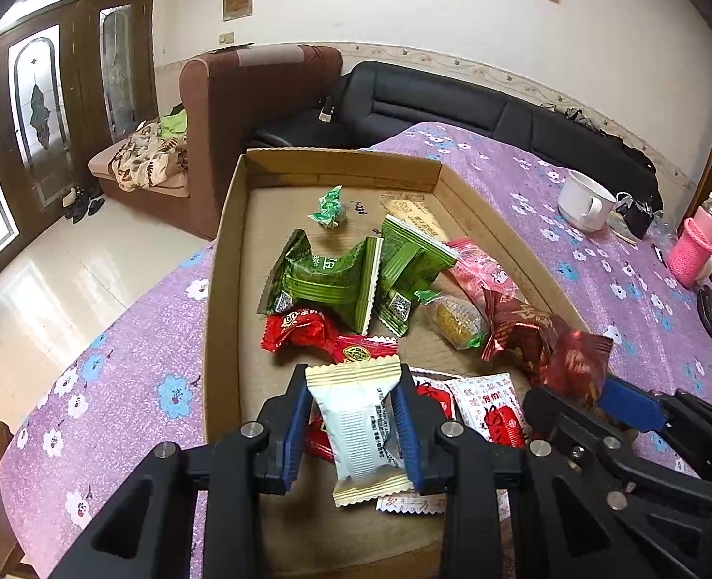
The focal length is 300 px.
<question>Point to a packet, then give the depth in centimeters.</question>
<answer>(x=542, y=343), 12.8 centimetres</answer>
